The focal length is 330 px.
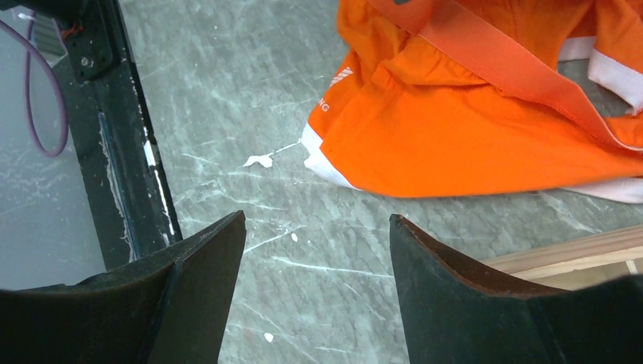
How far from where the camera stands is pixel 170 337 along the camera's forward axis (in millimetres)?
80

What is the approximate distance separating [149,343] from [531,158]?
23.5 cm

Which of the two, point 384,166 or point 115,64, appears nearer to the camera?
point 384,166

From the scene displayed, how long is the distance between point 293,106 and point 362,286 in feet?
0.585

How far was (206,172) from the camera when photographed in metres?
0.352

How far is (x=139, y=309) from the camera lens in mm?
67

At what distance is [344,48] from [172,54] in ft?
0.667

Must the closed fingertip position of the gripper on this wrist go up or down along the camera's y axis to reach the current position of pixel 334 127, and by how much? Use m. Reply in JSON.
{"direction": "up", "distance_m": 0.060}

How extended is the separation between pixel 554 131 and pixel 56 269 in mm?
581

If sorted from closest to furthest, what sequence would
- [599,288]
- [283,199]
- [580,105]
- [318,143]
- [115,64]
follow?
[599,288] < [580,105] < [318,143] < [283,199] < [115,64]

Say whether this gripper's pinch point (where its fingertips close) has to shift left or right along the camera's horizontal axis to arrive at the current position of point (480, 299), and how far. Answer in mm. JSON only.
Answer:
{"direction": "right", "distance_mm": 33}

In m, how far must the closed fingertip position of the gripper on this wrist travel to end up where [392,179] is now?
0.123

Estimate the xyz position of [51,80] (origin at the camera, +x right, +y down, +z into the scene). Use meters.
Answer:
(-0.366, -0.133, 0.431)

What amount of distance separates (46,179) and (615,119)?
61.4 cm

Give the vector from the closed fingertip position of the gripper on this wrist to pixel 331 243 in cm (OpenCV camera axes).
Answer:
(1.0, 4.0, 15.4)

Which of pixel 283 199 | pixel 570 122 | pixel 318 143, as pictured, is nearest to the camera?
pixel 570 122

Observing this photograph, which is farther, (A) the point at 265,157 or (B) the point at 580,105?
(A) the point at 265,157

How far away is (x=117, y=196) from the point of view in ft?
1.284

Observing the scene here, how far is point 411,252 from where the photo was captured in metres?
0.106

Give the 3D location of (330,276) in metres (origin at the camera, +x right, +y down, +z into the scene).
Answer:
(0.003, 0.089, 0.304)

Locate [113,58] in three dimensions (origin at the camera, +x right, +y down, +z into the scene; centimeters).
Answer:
(-25.4, -14.5, 38.6)

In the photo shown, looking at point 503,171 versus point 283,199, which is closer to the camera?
point 503,171

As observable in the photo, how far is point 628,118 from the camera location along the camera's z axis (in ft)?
0.695

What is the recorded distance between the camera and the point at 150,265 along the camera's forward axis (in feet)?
0.284

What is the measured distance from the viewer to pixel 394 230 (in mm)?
134

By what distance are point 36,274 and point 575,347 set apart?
609mm

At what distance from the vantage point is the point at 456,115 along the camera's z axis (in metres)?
0.236
